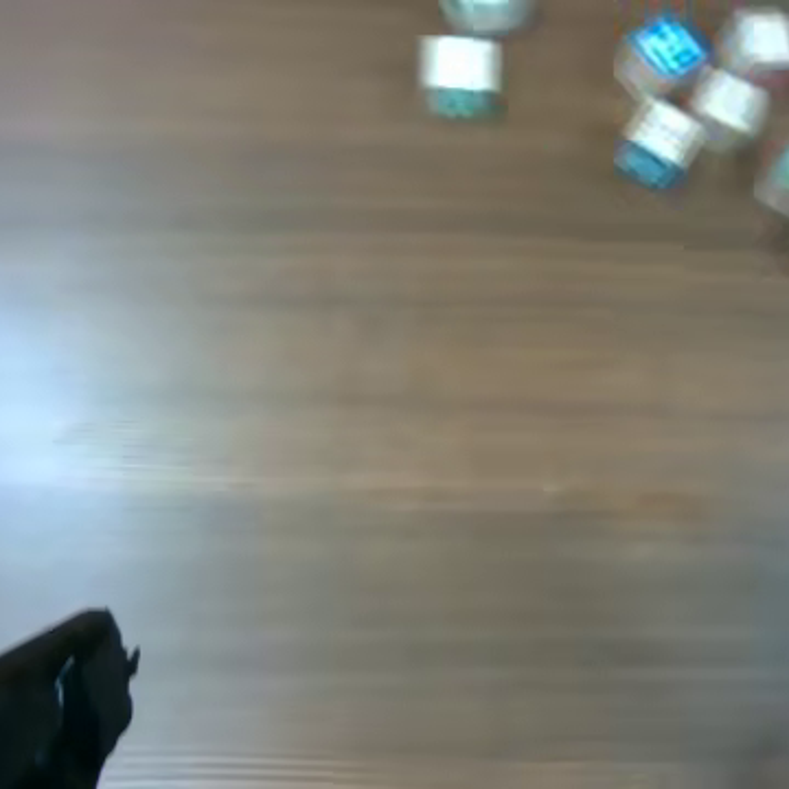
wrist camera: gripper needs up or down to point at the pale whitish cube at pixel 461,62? up
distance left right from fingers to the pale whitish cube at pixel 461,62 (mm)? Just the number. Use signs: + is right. -8
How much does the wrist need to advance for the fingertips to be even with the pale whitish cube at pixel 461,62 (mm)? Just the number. 354
